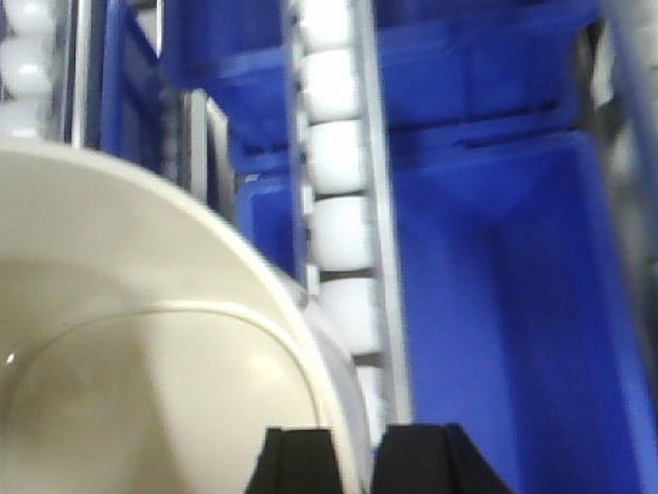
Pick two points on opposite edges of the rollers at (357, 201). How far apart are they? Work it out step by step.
Actual span ≈ 3.7 cm
Opposite edges: (302, 207), (390, 199)
Span in pixels = √((390 - 302)² + (207 - 199)²) = 88 px
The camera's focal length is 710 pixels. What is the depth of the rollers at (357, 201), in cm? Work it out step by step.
Depth = focal length × actual span / span in pixels = 710 × 3.7 / 88 = 29.9 cm
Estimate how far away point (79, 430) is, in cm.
17.5
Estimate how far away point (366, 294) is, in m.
0.27
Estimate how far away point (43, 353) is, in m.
0.18
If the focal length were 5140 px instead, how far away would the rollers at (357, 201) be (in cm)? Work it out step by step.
Depth = focal length × actual span / span in pixels = 5140 × 3.7 / 88 = 216.1 cm
